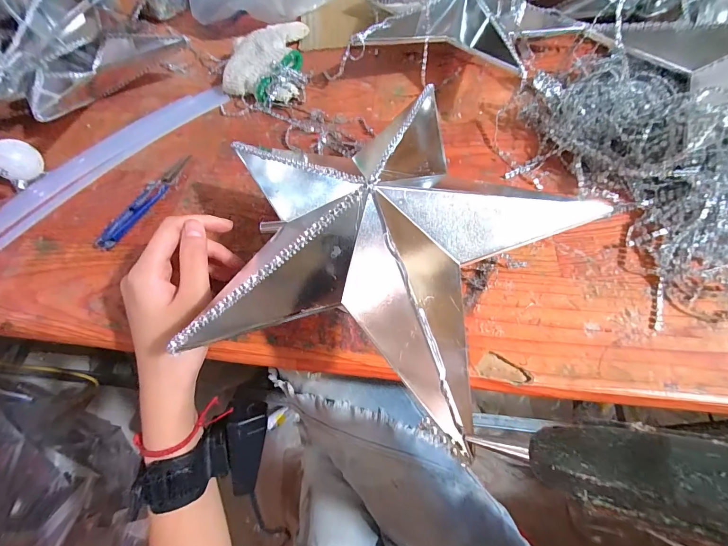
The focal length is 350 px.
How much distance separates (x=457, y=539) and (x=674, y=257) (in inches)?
11.64

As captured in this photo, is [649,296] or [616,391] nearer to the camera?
[616,391]

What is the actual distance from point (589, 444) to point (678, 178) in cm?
27.6

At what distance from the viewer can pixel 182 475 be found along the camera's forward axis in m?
0.236

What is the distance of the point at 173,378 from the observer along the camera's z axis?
226 millimetres

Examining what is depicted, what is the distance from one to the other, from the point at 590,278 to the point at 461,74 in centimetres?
27.7

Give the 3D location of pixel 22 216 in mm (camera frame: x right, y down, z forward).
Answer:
(-329, -54, 333)

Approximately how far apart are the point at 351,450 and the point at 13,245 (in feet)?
1.222

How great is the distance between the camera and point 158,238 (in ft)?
0.770

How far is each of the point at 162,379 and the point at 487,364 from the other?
0.722ft

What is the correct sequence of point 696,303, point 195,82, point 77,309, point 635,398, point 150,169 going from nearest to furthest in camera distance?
point 635,398 < point 696,303 < point 77,309 < point 150,169 < point 195,82

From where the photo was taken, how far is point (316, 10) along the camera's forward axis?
1.545ft

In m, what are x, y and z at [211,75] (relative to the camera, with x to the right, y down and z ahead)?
(-0.185, -0.239, 0.420)

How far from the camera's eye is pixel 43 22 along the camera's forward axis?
349mm

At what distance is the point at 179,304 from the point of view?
0.229 meters

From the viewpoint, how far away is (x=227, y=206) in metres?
0.327

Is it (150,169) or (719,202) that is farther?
(150,169)

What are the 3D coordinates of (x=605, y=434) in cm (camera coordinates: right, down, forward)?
(7.8, 5.2, 11.2)

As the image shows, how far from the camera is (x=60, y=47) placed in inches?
13.99

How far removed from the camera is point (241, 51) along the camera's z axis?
1.303ft

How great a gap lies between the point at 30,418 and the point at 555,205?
0.791 metres

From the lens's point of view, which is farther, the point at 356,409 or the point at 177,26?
the point at 177,26

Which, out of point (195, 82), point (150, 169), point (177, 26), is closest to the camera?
point (150, 169)
